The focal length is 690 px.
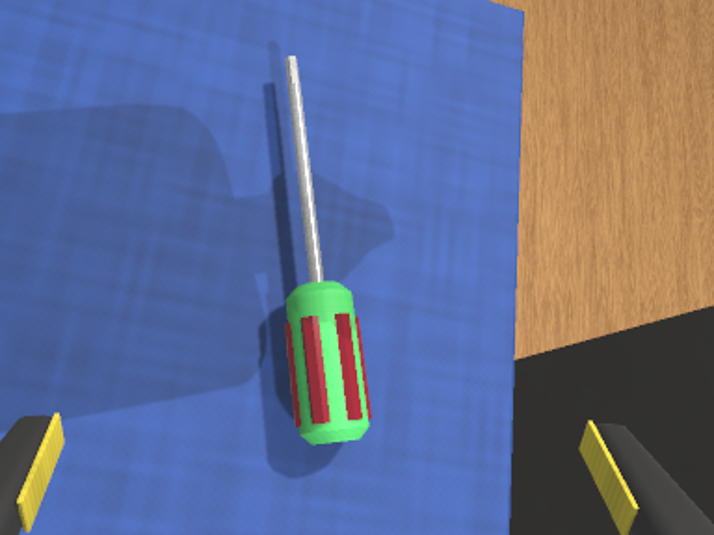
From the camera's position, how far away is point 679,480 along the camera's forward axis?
2.014ft

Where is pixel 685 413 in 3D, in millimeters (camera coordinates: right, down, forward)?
(281, 125, 622)

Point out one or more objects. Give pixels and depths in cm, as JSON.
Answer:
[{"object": "screwdriver", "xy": [322, 324], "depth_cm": 18.7}]

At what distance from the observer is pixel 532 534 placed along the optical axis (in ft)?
2.619

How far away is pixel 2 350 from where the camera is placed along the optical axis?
177mm

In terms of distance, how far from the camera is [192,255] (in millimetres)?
200

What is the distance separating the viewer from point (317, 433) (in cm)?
18.1

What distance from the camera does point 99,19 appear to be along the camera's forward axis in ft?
0.690

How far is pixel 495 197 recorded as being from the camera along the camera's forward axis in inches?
9.43

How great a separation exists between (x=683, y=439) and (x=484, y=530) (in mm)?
483

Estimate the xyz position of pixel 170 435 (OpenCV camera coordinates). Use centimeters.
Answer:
(-5.1, 4.5, 18.5)

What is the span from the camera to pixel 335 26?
0.781ft

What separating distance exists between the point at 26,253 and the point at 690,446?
0.584 meters
